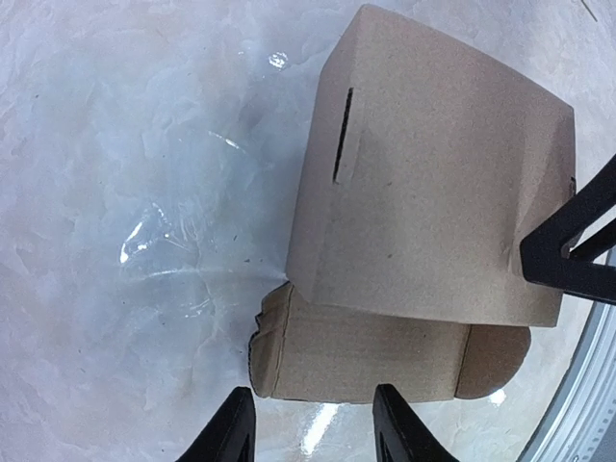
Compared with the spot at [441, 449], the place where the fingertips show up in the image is higher.
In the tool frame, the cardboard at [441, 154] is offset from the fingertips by 41 mm to the right, 65 mm up and 40 mm forward.
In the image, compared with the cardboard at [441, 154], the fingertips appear lower.
